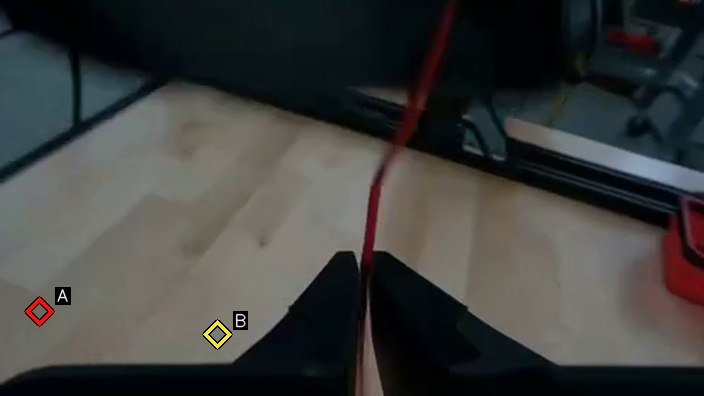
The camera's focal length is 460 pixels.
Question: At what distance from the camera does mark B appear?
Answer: 31.2 cm

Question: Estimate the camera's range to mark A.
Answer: 29.5 cm

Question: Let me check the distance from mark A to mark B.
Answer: 12.2 cm

